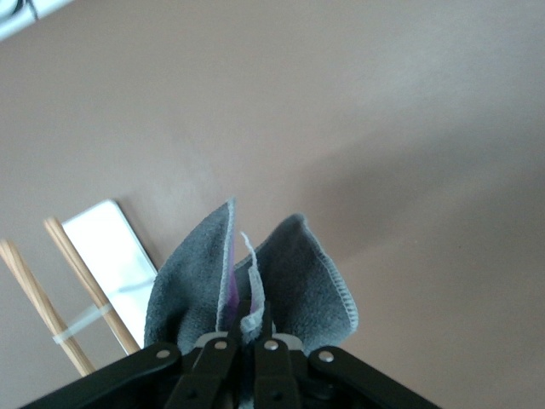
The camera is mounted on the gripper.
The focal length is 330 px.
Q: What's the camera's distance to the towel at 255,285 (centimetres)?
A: 16.8 cm.
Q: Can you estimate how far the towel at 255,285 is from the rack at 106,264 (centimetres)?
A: 39.5 cm.
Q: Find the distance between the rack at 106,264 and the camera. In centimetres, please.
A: 48.1 cm.
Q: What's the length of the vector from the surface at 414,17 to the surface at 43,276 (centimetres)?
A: 63.6 cm.
